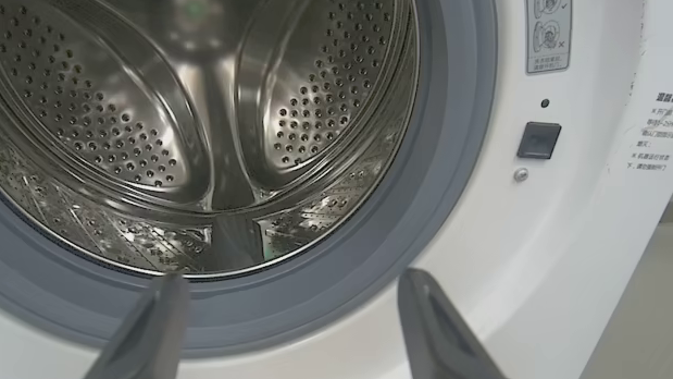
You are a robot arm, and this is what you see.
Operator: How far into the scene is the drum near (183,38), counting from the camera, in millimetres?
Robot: 552 mm
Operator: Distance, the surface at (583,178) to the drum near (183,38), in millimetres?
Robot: 410 mm
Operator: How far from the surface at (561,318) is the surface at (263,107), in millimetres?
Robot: 375 mm
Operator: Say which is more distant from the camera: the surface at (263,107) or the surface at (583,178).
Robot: The surface at (263,107)
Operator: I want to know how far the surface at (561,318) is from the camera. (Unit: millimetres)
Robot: 373 mm
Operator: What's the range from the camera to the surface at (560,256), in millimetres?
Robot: 345 mm
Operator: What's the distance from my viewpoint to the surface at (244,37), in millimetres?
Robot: 558 mm
